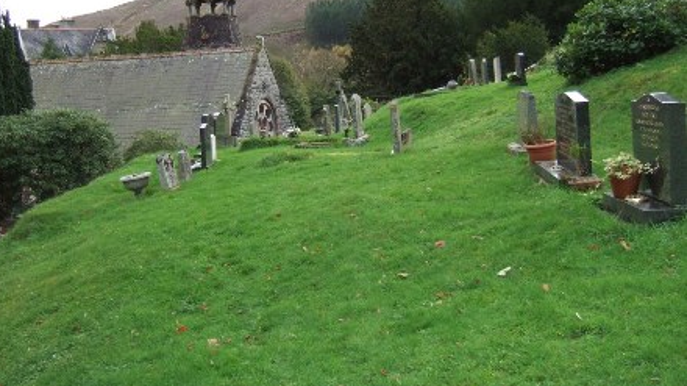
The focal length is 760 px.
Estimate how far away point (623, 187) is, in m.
8.48
